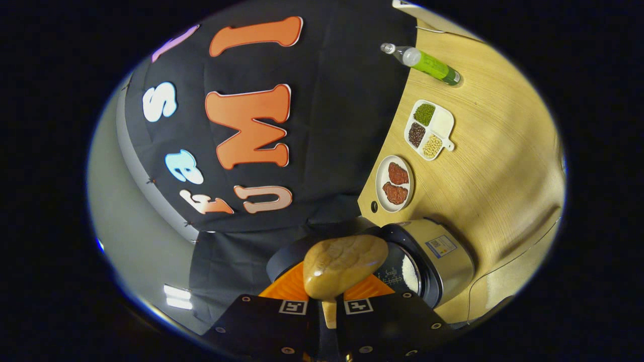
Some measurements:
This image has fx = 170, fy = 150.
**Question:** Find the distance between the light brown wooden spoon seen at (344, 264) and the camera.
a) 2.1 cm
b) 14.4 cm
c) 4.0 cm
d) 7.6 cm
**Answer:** d)

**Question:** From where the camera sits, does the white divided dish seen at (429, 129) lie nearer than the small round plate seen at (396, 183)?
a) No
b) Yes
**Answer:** b)

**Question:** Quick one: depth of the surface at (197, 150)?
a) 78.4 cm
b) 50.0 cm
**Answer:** b)

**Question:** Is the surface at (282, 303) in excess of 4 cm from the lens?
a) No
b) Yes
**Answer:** b)

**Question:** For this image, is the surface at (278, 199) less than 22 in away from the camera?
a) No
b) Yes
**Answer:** a)

